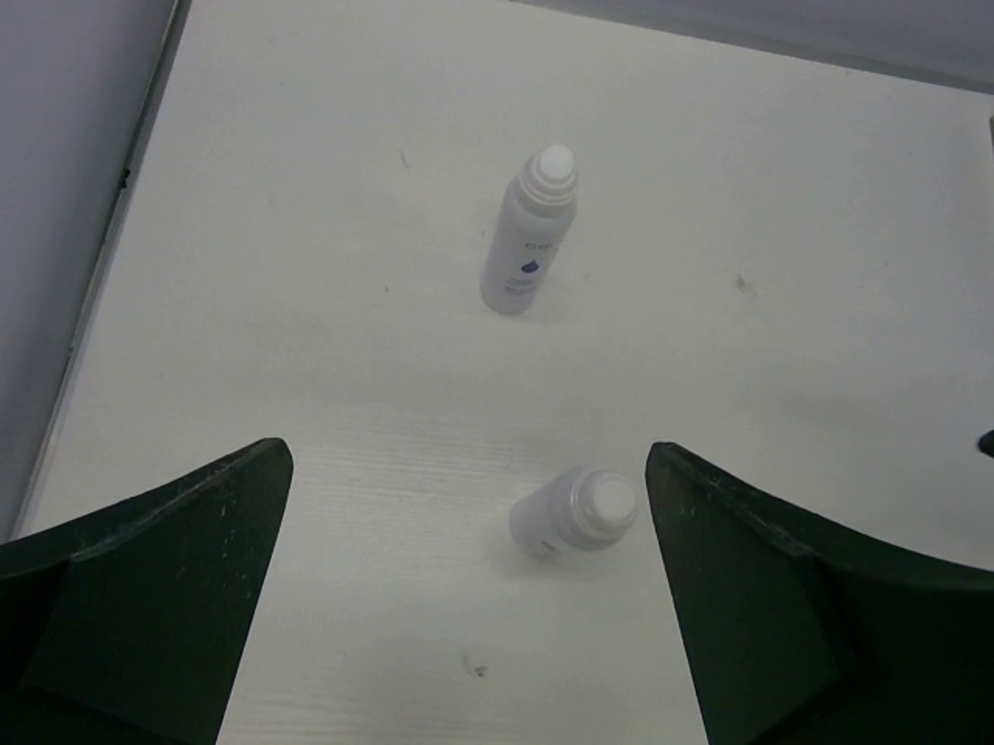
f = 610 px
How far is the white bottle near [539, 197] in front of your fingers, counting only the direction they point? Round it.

20 cm

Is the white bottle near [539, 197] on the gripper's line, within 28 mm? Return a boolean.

False

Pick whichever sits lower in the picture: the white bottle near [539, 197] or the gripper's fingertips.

The gripper's fingertips

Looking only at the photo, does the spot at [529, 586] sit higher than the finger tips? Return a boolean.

False

